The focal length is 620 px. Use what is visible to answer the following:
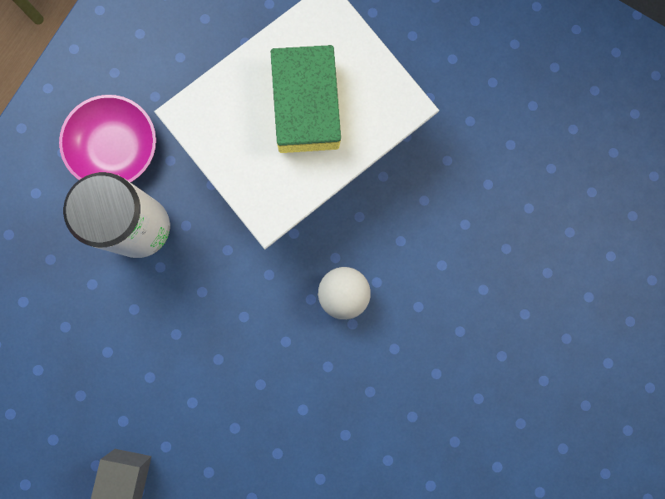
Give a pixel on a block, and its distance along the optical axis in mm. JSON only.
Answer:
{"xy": [121, 476], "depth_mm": 584}

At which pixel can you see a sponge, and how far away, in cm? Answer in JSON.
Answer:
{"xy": [305, 98], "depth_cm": 55.0}

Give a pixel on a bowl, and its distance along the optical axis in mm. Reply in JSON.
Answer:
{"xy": [107, 138], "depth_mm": 654}

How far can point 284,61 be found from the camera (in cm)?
55.3

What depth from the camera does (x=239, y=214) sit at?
57.3cm

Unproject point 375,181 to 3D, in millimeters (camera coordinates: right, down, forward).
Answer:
(46, -73, 665)

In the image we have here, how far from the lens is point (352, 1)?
682mm

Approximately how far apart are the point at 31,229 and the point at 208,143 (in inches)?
8.88

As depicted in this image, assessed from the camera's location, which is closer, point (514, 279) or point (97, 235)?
point (97, 235)

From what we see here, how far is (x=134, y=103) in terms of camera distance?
0.642 metres

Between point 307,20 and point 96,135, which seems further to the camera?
point 96,135

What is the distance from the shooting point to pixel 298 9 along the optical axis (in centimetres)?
59.3

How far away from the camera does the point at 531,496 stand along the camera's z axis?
64.0cm

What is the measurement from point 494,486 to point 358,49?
0.463 m

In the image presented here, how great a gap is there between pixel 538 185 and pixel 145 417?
1.585 ft

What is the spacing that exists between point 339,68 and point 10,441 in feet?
1.635

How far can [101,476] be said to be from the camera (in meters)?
0.584

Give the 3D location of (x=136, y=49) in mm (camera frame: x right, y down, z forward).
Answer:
(-212, -217, 669)

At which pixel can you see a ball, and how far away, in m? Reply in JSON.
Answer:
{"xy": [344, 293], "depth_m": 0.599}

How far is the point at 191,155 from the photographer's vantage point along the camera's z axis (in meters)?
0.576
